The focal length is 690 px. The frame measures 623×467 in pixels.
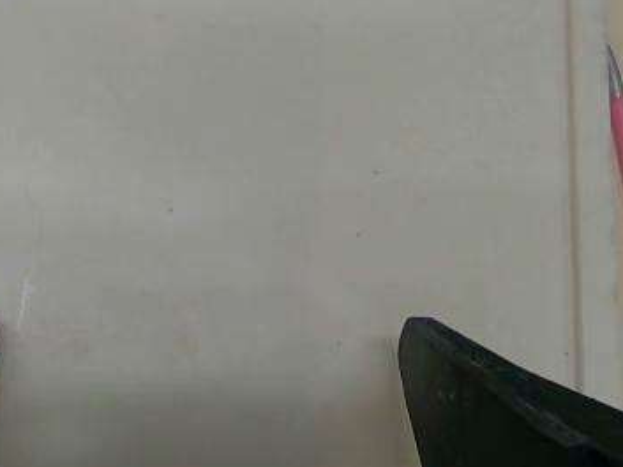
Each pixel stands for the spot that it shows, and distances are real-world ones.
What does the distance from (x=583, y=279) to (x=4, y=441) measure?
141mm

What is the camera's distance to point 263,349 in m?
0.158

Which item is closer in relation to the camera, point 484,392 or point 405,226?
point 484,392

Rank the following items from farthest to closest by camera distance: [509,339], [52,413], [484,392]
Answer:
[509,339], [52,413], [484,392]

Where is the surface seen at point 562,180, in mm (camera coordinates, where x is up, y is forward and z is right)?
(13, 183, 63)

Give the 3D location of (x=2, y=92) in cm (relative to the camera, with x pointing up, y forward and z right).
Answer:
(3.4, 15.8, -7.4)

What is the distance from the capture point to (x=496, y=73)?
0.615 feet

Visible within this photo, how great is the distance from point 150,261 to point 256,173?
3.5 centimetres

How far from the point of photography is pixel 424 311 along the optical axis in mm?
168

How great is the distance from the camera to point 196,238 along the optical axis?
0.526 ft

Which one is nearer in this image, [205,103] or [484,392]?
[484,392]

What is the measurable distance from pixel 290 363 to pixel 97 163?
2.57 inches

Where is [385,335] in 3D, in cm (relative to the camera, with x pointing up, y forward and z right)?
(-2.3, 16.0, 1.6)

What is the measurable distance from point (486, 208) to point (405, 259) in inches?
1.12

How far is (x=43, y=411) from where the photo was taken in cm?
14.3

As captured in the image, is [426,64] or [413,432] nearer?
[413,432]

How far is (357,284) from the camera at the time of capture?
15.9cm

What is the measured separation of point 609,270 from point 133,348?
11.3cm

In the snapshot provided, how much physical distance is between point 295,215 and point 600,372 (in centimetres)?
7.9

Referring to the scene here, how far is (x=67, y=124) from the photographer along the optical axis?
16.0cm

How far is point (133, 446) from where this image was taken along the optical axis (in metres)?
0.146

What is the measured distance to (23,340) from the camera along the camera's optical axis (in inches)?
5.74

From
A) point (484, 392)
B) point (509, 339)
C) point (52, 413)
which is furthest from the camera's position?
point (509, 339)
